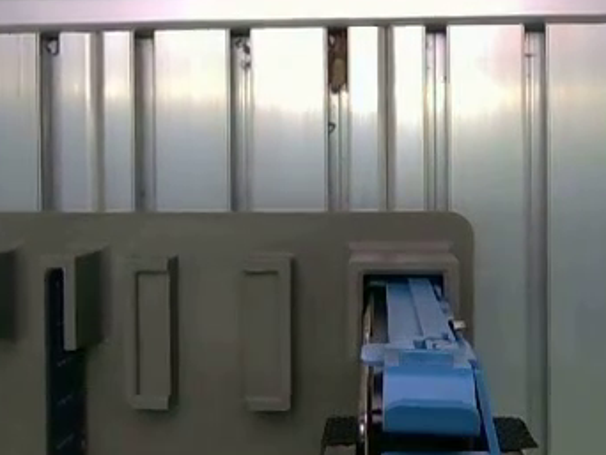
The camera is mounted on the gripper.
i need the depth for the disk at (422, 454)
Somewhere near 5.1 inches.
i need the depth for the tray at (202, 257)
Somewhere near 11.2 inches.
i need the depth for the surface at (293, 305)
Somewhere near 11.0 inches.
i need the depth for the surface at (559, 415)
Somewhere near 11.1 inches.
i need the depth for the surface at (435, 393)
Somewhere near 5.2 inches.
